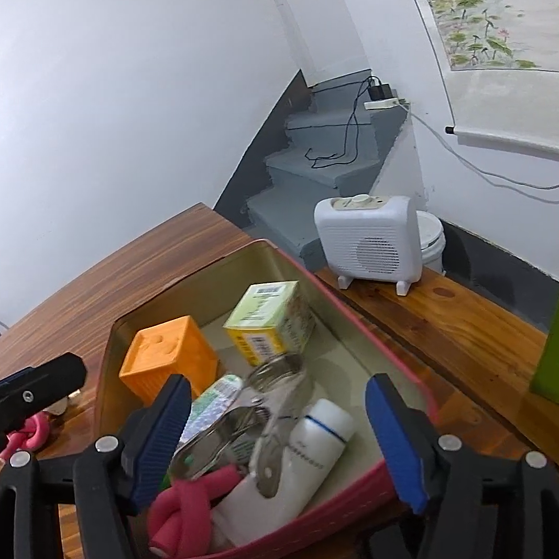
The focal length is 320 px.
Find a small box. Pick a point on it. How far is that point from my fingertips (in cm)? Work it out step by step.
Where the fingertips would meet: at (279, 384), depth: about 12.9 cm
Small box: at (271, 322), depth: about 21.6 cm
Ahead = object depth - fingertip depth = 21.6 - 12.9 = 8.7 cm
Right of the fingertips: about -0.5 cm
Down from the fingertips: about -1.8 cm
Total distance = sqrt(ahead^2 + right^2 + down^2) = sqrt(8.7^2 + (-0.5)^2 + (-1.8)^2) = 8.9 cm
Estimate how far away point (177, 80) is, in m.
1.49
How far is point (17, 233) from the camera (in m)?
1.50
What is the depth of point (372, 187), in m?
1.21
